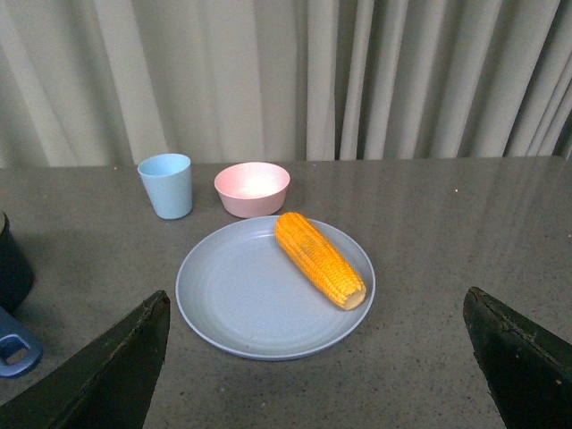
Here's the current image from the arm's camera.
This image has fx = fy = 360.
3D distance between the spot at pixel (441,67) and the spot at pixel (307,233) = 18.1 inches
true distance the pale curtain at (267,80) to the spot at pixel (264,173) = 7.0 inches
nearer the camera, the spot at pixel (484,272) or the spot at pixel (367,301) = The spot at pixel (367,301)
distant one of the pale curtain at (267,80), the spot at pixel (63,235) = The pale curtain at (267,80)
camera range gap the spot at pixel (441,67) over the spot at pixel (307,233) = 8.7 inches
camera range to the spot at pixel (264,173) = 24.3 inches
